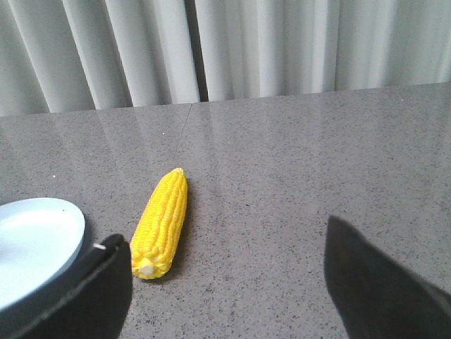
**Question:** Turned upside down, would this picture show the corn on the gripper's right?
**Answer:** Yes.

**Question:** Which half, bottom or top, does the corn occupy after the frame is given a three-quarter turn clockwise?
**Answer:** Bottom.

